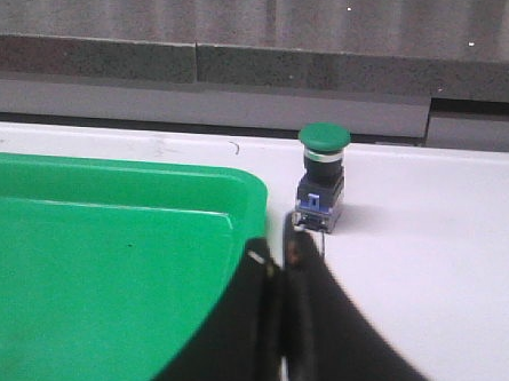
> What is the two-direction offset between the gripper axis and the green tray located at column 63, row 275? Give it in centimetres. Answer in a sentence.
To line the gripper up with the green tray located at column 63, row 275 in its own frame, it should move 13.9 centimetres to the left and 15.0 centimetres down.
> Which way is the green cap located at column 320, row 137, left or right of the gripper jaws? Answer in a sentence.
From the hand's current position, the green cap located at column 320, row 137 is to the right.
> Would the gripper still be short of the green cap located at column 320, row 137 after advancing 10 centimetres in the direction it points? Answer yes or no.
Yes.
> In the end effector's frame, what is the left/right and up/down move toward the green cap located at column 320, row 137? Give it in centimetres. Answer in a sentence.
In the tool frame, pointing the fingers straight at the green cap located at column 320, row 137 calls for a shift of 3.2 centimetres to the right and 7.9 centimetres down.
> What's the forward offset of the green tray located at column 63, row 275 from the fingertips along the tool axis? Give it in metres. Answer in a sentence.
The approach-axis offset between the TCP and the green tray located at column 63, row 275 is 0.213 metres.
